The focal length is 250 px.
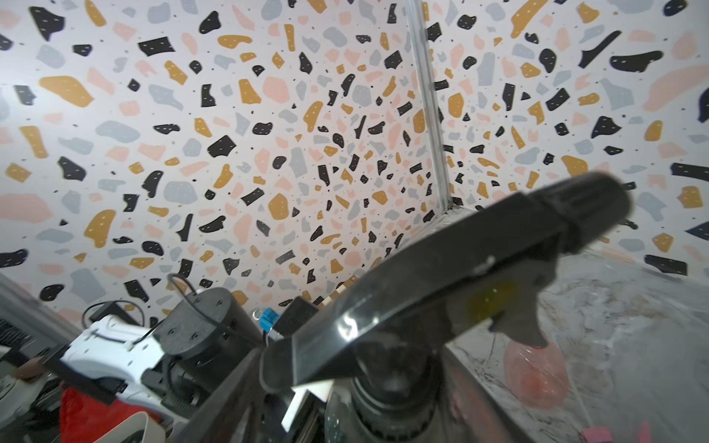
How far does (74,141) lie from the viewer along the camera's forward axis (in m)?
0.444

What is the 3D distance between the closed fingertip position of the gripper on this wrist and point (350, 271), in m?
0.741

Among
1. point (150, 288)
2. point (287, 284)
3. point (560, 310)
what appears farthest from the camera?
point (287, 284)

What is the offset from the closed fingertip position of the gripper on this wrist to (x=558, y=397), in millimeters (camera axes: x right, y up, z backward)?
(338, -216, -306)

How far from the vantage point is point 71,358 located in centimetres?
31.3

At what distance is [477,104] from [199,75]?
2.181 ft

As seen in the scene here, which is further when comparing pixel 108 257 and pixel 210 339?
pixel 108 257

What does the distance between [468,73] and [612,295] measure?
55.7cm

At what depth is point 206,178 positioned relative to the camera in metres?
0.560

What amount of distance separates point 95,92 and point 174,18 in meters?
0.190

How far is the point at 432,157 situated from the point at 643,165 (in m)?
0.480

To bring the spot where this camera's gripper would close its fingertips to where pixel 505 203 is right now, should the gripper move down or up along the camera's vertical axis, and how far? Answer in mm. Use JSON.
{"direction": "up", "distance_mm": 55}

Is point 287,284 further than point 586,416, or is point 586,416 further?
point 287,284

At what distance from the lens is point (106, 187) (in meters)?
0.481

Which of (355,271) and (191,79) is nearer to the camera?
(191,79)

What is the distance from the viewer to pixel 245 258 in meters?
0.649

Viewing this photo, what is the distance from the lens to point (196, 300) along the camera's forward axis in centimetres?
21.5

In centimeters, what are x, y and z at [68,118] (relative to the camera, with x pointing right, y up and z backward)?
(-49.2, 16.6, -43.3)

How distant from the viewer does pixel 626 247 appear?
0.541 m

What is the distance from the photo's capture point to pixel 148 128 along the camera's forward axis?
49.0 cm

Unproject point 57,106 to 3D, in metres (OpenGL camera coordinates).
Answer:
(-0.499, 0.182, -0.424)

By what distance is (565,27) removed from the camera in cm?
45.2

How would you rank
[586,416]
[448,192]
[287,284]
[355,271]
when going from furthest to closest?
1. [448,192]
2. [355,271]
3. [287,284]
4. [586,416]

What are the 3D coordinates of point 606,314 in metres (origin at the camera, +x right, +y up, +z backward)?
(0.489, -0.168, -0.472)

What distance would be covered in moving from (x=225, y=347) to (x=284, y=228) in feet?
1.641

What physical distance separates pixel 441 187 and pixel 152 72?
0.840m

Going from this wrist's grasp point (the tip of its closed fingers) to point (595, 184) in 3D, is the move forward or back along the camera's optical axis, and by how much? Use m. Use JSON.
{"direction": "back", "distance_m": 0.031}
